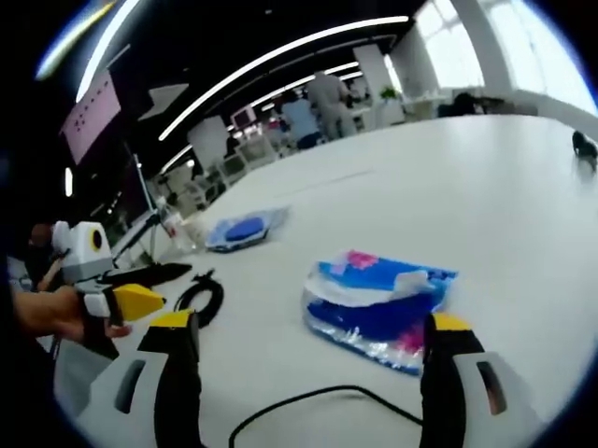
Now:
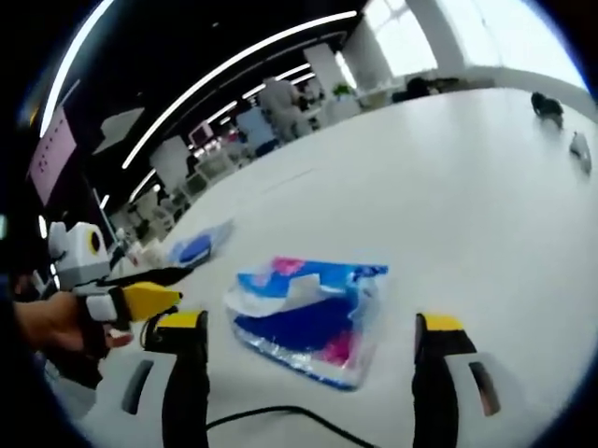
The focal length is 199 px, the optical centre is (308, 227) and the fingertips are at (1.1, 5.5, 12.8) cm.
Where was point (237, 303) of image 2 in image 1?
[319, 290]
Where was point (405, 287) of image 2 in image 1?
[469, 293]
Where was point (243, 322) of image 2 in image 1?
[317, 310]
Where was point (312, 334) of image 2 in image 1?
[390, 326]
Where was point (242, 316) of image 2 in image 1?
[321, 304]
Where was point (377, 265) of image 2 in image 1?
[447, 270]
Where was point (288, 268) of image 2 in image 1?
[362, 262]
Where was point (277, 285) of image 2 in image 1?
[354, 277]
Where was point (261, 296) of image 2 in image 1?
[344, 286]
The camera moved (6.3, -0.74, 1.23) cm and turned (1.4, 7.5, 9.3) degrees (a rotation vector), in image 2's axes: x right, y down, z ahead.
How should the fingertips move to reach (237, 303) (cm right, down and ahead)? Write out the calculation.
Same point in image 1: (319, 290)
Lens distortion: too large to triangulate
Depth by eye: about 16.3 cm
Right of the camera: about -6.4 cm
Down from the camera: about 6.9 cm
Offset = (right, down, depth) - fingertips = (-6.4, 6.9, 16.3) - (1.1, 5.5, 12.8) = (-7.5, 1.4, 3.5) cm
Would the fingertips close on that exact spot? no
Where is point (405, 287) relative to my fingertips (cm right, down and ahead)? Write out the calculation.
Same point in image 1: (469, 293)
Lens distortion: too large to triangulate
Depth by eye: about 14.7 cm
Right of the camera: about 8.2 cm
Down from the camera: about 5.1 cm
Offset = (right, down, depth) - fingertips = (8.2, 5.1, 14.7) - (1.1, 5.5, 12.8) = (7.1, -0.4, 1.9) cm
Would the fingertips close on that exact spot? no
